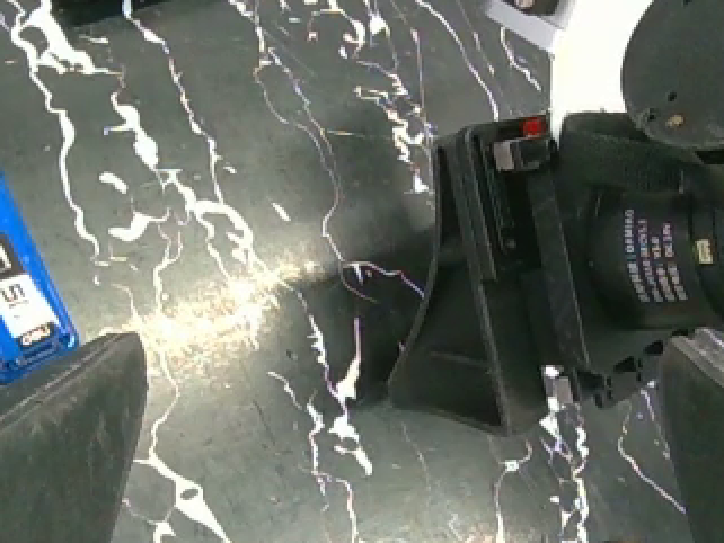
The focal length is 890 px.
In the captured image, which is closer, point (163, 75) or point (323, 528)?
point (323, 528)

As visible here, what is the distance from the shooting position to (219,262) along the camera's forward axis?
14.52 inches

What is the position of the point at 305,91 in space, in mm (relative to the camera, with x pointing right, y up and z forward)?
(-25, 82, 400)

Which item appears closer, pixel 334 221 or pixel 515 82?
pixel 334 221

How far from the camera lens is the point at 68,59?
368 mm

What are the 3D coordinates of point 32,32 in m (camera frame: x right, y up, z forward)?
(-0.135, 0.098, 0.367)

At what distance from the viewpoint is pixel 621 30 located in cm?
28.1

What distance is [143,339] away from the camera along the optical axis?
1.153 ft

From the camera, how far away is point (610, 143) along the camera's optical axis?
0.271 m

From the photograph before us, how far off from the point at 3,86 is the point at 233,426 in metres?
0.164

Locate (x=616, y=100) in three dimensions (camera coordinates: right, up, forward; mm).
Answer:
(83, 56, 282)

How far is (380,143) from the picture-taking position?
0.407m

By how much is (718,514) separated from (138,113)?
1.005 feet

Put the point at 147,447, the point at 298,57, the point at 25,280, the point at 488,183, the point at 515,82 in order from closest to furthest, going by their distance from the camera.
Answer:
the point at 488,183 → the point at 25,280 → the point at 147,447 → the point at 298,57 → the point at 515,82

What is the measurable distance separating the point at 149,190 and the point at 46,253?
48mm

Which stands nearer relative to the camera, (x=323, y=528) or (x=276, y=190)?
(x=323, y=528)

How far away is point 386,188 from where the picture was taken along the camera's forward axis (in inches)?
15.82

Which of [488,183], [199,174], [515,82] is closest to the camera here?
[488,183]

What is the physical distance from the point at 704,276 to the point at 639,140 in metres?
0.048

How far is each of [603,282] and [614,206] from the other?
0.080 ft

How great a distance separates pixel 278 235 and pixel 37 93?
4.43 inches

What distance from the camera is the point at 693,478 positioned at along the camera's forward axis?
13.2cm

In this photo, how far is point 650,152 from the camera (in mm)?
264
